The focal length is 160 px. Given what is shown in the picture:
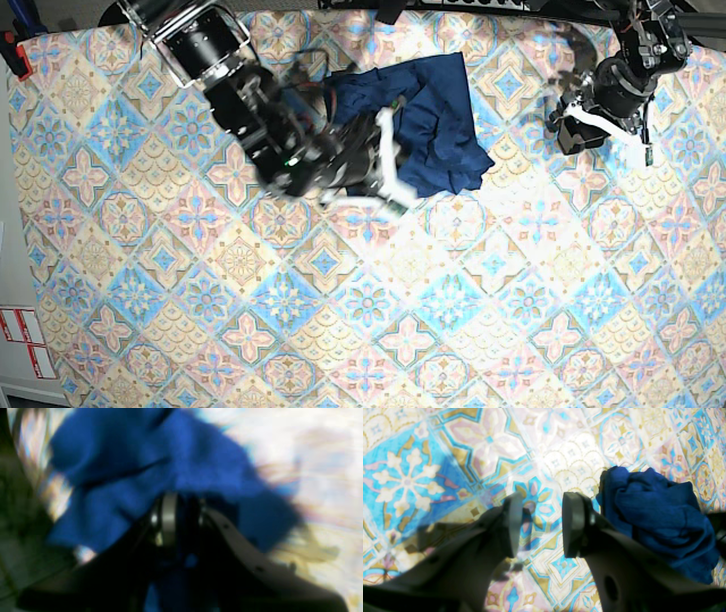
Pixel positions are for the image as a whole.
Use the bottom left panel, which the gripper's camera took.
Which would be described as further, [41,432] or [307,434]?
[41,432]

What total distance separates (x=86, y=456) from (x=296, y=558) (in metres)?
0.218

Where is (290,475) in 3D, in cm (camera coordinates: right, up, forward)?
(9.6, 3.1, 13.6)

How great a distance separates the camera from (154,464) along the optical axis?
156 mm

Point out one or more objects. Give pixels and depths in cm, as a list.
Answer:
- blue fabric (135, 464): 15.6 cm

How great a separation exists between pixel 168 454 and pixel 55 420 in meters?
0.157

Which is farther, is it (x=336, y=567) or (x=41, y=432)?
(x=41, y=432)

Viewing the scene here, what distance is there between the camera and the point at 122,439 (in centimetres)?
14.9

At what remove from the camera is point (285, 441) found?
0.440ft

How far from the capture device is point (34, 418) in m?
0.198

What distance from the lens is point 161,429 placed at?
0.503 ft

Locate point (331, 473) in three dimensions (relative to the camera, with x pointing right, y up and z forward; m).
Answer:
(0.126, 0.031, 0.128)

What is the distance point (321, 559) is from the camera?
0.452ft

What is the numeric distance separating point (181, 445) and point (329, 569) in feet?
0.579

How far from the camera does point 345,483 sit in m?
0.127

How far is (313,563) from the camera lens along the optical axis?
14.0 centimetres

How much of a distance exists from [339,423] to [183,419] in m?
0.130

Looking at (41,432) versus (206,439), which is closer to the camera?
(206,439)
